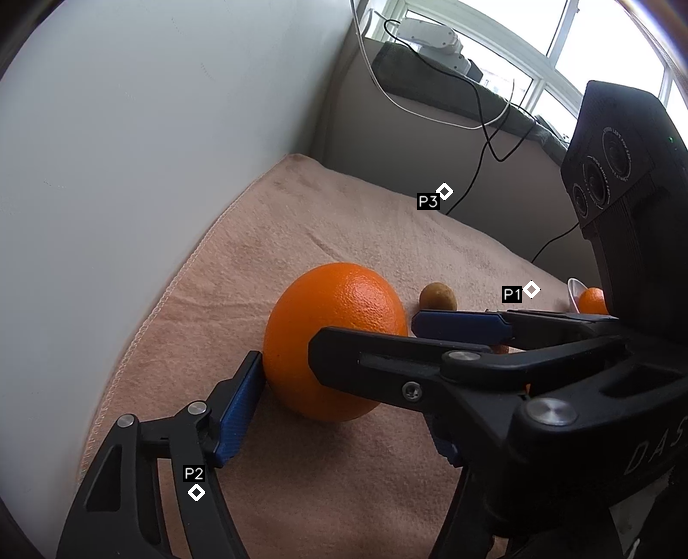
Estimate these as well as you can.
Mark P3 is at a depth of 0.421 metres.
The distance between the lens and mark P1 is 0.273 metres.
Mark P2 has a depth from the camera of 0.037 metres.
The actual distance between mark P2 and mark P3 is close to 0.480 metres.
